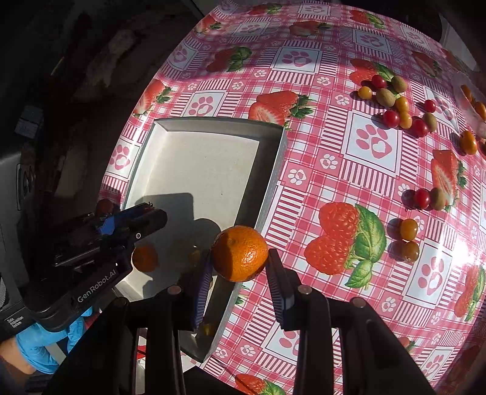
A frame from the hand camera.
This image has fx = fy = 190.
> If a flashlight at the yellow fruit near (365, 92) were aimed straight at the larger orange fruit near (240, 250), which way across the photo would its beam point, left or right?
left
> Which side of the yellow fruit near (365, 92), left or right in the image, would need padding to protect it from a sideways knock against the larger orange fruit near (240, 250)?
left
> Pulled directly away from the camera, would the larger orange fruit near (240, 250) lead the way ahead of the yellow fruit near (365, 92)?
no
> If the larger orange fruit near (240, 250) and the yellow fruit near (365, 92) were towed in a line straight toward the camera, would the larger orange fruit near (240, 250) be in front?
yes
